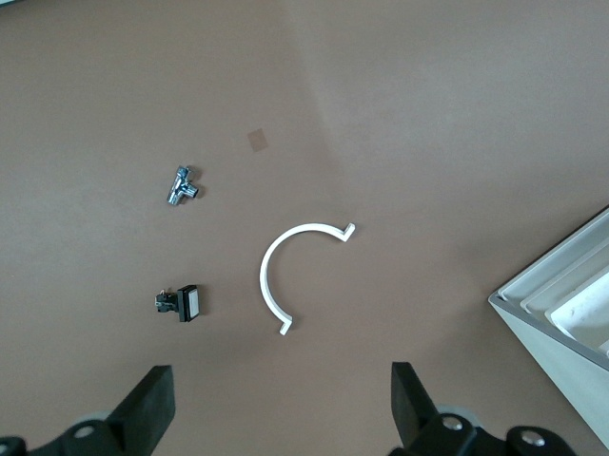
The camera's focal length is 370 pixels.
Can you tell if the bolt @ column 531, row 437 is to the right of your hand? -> yes
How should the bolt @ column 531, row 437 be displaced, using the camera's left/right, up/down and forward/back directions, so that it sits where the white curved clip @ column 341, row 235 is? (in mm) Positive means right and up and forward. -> -8, 49, 450
